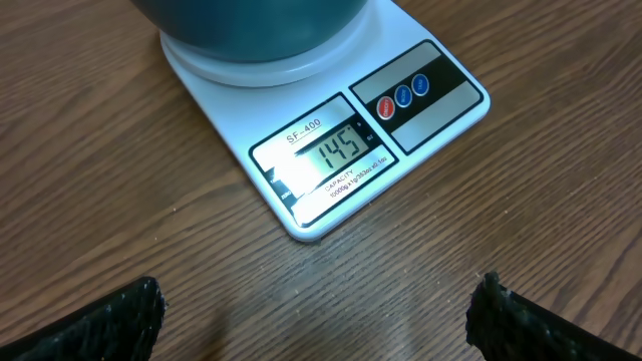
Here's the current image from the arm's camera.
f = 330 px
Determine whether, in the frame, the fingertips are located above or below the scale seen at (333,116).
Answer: below
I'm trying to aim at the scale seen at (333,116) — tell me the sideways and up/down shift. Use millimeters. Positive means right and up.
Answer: [7, 22]
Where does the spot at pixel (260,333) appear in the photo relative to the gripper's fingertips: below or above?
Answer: below
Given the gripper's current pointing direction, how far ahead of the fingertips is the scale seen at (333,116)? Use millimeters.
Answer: 118
